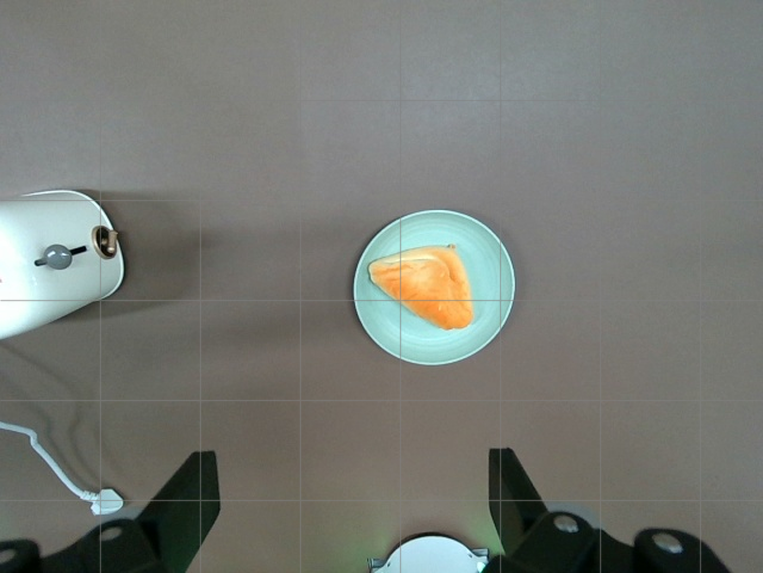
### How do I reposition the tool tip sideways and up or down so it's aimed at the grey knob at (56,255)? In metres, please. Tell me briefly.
Correction is 0.303 m to the left and 0.048 m up.

